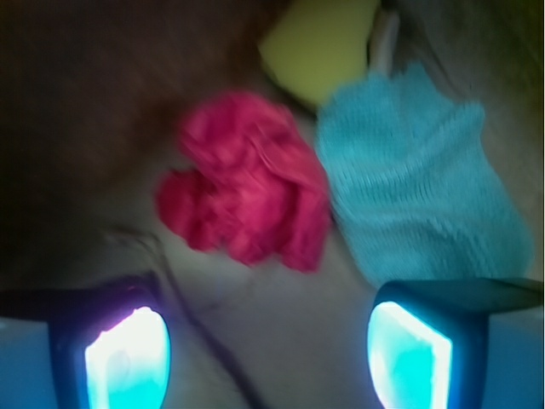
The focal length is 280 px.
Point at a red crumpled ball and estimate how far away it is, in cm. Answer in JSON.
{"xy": [248, 192], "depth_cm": 9.0}
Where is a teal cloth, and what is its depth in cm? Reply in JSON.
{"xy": [416, 188], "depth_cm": 10.9}
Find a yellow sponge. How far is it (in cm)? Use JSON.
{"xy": [319, 47], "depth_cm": 10.8}
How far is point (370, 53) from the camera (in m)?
0.105
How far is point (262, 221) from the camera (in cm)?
9.0
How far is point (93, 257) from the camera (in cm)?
13.1
